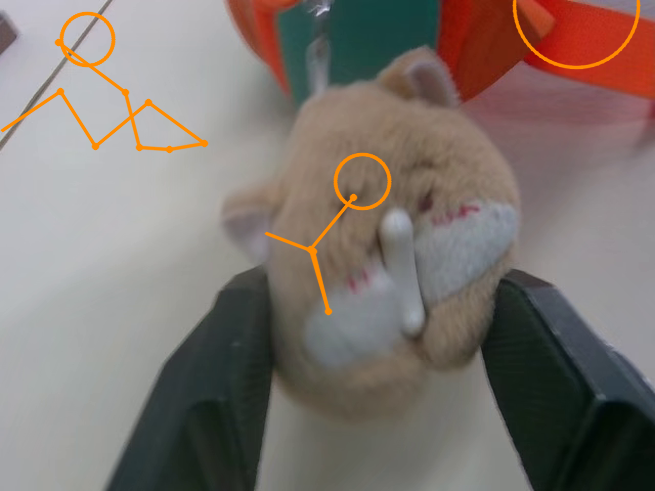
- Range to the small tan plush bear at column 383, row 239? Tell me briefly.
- Roughly 7.8 cm from the viewpoint.
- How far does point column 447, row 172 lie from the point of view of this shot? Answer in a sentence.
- I'd estimate 8.3 cm.
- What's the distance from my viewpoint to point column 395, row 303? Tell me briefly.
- Maybe 7.9 cm.
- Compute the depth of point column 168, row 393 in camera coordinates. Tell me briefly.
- 6.2 cm or so.
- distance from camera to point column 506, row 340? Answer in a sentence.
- I'd say 7.8 cm.
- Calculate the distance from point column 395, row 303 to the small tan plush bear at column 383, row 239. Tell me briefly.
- Close to 1.3 cm.
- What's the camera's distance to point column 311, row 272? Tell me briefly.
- Approximately 7.7 cm.
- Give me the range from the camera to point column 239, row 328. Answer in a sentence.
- It's roughly 6.8 cm from the lens.
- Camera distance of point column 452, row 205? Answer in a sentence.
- That's 8.1 cm.
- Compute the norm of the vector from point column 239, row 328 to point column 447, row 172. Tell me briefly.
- Close to 5.1 cm.
